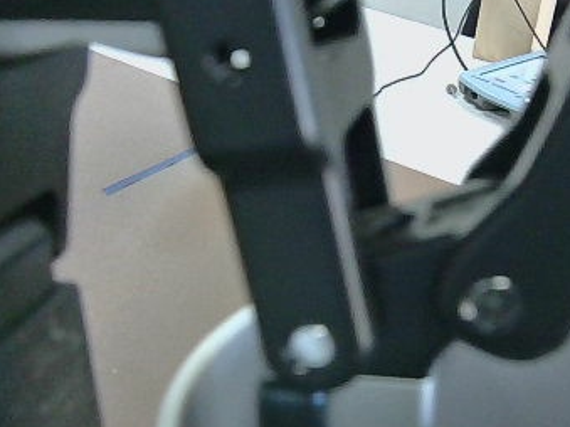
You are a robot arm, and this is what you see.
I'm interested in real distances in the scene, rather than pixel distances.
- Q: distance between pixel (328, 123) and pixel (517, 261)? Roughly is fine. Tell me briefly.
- Roughly 24mm in a straight line.
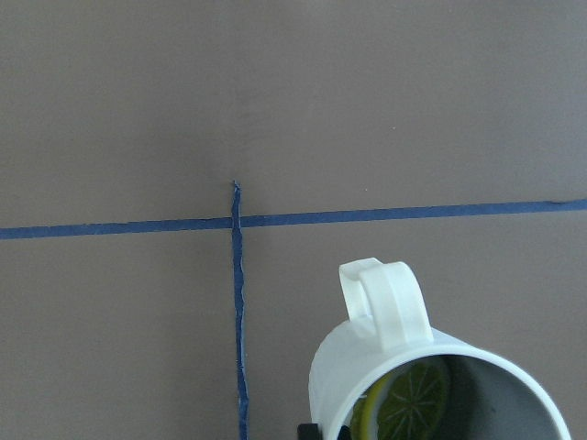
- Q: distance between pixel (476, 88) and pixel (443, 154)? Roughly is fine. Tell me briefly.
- Roughly 68mm in a straight line.
